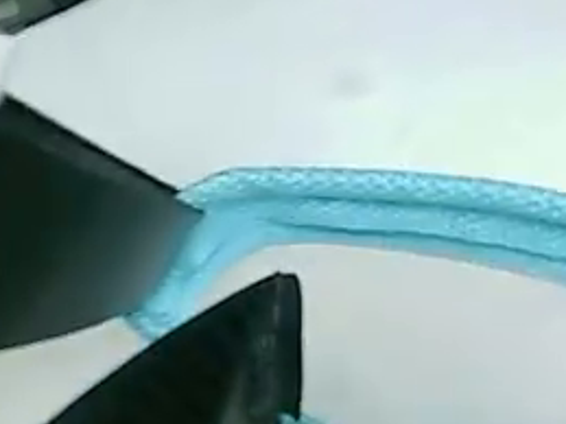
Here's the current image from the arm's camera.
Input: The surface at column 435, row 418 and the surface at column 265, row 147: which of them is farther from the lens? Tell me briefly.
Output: The surface at column 265, row 147.
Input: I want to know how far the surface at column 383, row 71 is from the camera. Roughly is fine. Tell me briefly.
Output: Depth: 52 centimeters.
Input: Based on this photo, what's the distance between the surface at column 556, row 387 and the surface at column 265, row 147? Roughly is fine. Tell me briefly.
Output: It comes to 20 centimeters.
